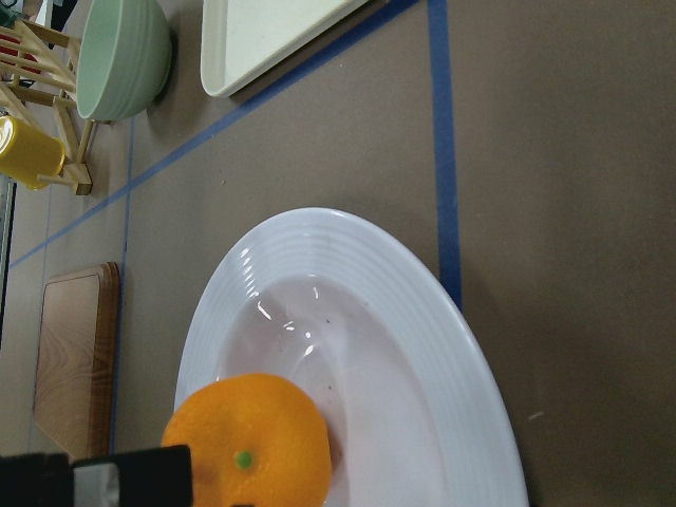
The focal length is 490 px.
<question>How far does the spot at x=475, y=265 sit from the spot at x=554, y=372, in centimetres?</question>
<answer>Looks like 4.7 centimetres.</answer>
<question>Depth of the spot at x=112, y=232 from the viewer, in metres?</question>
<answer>About 0.537 metres from the camera.</answer>
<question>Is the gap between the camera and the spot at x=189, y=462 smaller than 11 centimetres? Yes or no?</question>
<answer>no</answer>
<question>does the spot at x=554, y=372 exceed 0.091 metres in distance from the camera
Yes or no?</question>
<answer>yes</answer>
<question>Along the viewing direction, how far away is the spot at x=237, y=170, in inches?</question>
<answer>Approximately 13.2 inches.</answer>
